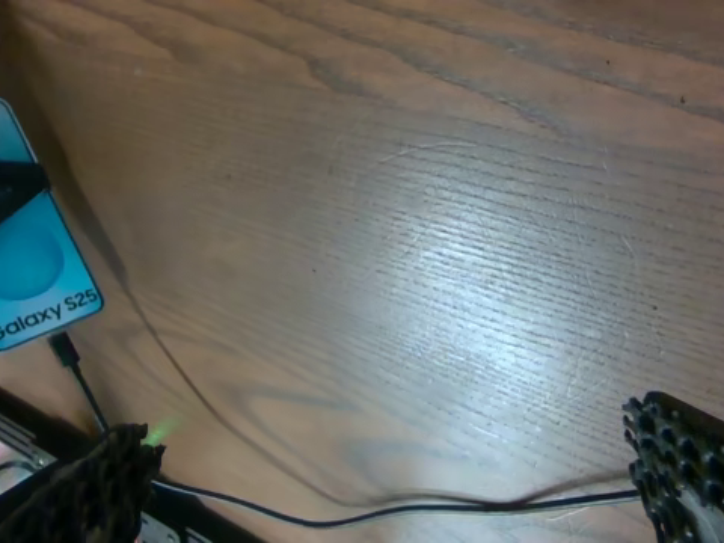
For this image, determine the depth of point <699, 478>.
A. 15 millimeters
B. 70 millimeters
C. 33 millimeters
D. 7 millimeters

B

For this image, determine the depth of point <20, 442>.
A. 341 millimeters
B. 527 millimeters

B

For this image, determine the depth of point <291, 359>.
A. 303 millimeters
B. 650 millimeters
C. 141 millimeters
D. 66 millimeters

A

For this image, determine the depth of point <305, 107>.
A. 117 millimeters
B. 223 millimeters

B

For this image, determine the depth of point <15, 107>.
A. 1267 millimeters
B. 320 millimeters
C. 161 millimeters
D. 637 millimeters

B

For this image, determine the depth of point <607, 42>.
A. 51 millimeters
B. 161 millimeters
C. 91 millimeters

B

